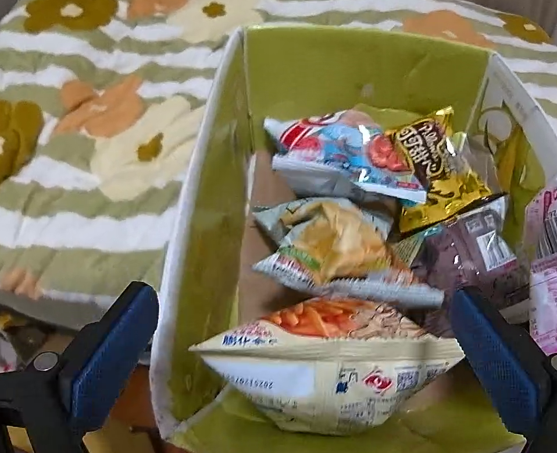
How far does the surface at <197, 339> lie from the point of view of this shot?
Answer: 17.7 centimetres
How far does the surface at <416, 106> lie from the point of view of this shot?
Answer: 33.2 centimetres
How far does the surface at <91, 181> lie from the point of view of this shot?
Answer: 58.5 centimetres
